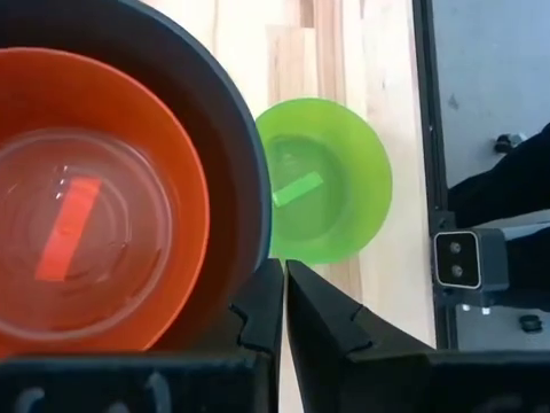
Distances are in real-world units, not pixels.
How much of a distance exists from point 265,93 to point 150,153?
0.584ft

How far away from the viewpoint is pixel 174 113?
0.454ft

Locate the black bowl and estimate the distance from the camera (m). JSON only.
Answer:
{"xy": [222, 115], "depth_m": 0.130}

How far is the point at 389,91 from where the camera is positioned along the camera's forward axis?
338 millimetres

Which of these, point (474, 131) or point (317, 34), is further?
point (474, 131)

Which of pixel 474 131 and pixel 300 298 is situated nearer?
pixel 300 298

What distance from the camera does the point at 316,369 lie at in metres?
0.071

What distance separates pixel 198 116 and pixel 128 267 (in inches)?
2.84

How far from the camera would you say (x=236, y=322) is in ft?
0.216

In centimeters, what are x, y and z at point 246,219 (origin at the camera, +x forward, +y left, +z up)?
(12.9, 1.0, -0.5)

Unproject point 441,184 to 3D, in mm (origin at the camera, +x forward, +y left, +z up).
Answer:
(339, -147, 20)

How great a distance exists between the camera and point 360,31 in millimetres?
338

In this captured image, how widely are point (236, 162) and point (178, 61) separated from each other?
4.0cm

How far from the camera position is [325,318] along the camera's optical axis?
69 millimetres

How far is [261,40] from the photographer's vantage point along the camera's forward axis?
315mm

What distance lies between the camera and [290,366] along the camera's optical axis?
292 mm

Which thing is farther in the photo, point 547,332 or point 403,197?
point 547,332
